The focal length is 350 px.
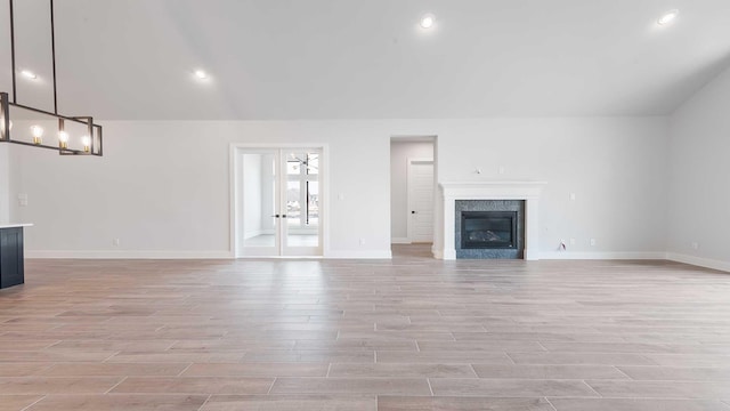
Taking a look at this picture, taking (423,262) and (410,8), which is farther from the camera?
(423,262)

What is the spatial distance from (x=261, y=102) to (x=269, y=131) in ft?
2.36

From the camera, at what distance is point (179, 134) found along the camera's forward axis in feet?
24.1

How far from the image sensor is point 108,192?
732cm

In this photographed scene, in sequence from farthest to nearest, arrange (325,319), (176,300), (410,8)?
(410,8), (176,300), (325,319)

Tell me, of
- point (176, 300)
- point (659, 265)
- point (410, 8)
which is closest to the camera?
point (176, 300)

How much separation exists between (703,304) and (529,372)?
10.4 ft

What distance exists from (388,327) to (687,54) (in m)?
6.71

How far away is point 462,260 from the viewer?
7043 millimetres

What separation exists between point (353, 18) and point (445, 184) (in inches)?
141

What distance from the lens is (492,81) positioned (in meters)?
6.35

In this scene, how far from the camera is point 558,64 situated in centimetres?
600

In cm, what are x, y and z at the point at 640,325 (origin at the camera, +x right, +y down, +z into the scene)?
(264, 115, 338)

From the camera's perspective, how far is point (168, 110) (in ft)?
23.1

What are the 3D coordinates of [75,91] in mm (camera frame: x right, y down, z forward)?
(-5406, -2122, 6602)

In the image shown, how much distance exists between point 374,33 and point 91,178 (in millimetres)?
6446

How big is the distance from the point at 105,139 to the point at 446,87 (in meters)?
6.95

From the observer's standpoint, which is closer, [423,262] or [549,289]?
[549,289]

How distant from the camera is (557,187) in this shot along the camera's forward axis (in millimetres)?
7316

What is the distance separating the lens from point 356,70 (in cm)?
611

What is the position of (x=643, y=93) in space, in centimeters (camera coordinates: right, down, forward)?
(521, -210, 660)

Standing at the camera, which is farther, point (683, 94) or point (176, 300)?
point (683, 94)

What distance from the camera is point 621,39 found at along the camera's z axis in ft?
18.2
